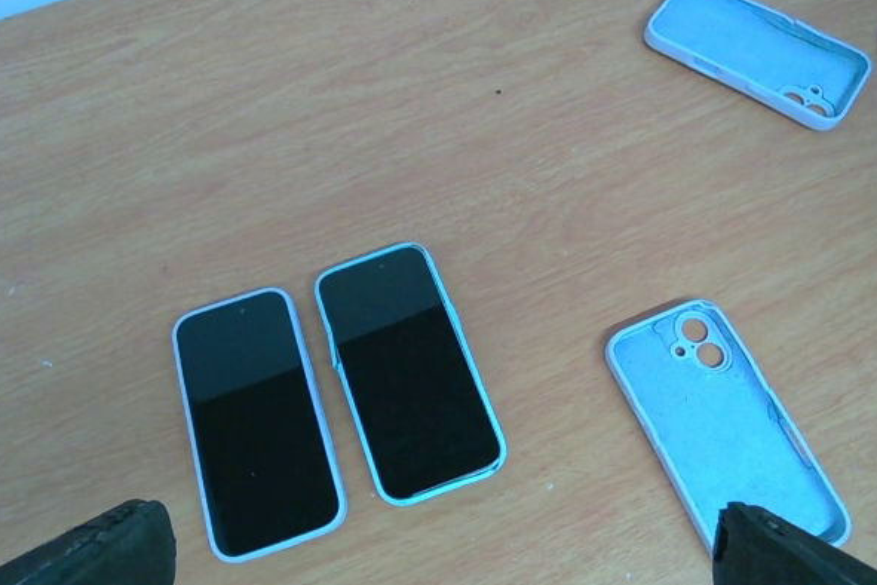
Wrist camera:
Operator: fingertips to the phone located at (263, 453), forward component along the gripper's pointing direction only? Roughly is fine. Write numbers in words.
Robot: Nineteen centimetres
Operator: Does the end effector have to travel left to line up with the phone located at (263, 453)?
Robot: Yes
